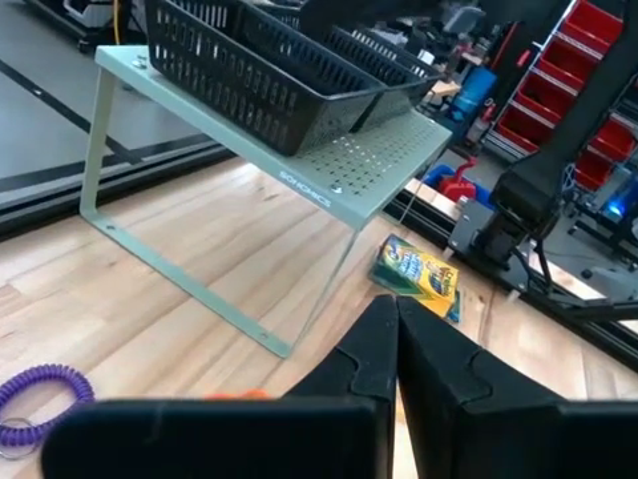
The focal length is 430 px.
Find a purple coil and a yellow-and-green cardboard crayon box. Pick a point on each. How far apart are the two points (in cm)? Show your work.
Purple coil: at (12, 437), depth ≈ 23.2 cm
Yellow-and-green cardboard crayon box: at (408, 272), depth ≈ 49.5 cm
Offset across the image ≈ 25.7 cm
Depth offset = 49.5 - 23.2 = 26.3 cm
Straight-line distance = √(offset across the image² + depth offset²) = √(25.7² + 26.3²) = 36.8 cm
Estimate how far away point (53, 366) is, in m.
0.266
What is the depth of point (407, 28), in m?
2.143
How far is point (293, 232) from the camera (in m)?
0.499
